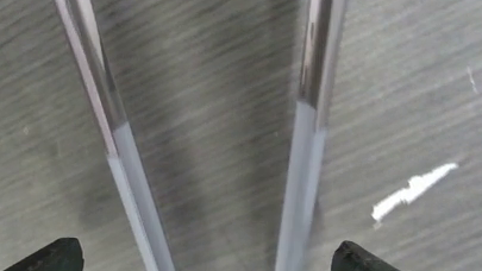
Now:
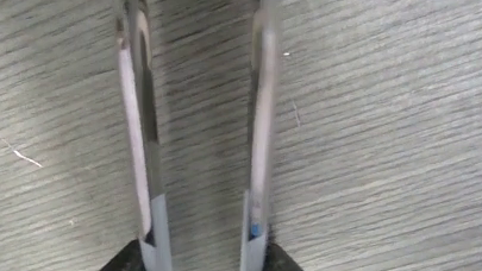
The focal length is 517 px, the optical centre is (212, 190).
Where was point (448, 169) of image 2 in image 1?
[392, 29]
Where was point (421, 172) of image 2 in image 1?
[367, 36]
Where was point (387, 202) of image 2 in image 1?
[338, 73]
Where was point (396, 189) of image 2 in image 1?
[345, 57]
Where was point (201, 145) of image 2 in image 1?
[145, 27]
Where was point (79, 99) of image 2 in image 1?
out of view
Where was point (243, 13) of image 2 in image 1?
out of view
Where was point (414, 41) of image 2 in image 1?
out of view
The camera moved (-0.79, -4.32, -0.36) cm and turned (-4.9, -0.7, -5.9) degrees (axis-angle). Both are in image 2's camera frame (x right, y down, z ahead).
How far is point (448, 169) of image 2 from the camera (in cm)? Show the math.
Same point in image 1: (392, 29)
Lens distortion: small
With the camera's turn undone = (392, 29) rotated by (4.9, 0.7, 5.9) degrees = (423, -1)
Shift in y = -1 − 169 = -170 px
Pixels from centre = -1 − 190 = -191 px
Depth = (focal length × move down − pixels from centre × move ahead) / shift = (517 × (-4.32) − (-191) × (-0.36)) / (-170) = (-2233.44 − 68.76) / (-170) = -2302.2 / (-170) = 13.5 cm
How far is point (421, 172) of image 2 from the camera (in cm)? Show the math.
Same point in image 1: (367, 36)
Lens distortion: small
With the camera's turn undone = (367, 36) rotated by (4.9, 0.7, 5.9) degrees = (396, 4)
Shift in y = 4 − 172 = -168 px
Pixels from centre = 4 − 190 = -186 px
Depth = (focal length × move down − pixels from centre × move ahead) / shift = (517 × (-4.32) − (-186) × (-0.36)) / (-168) = (-2233.44 − 66.96) / (-168) = -2300.4 / (-168) = 13.7 cm
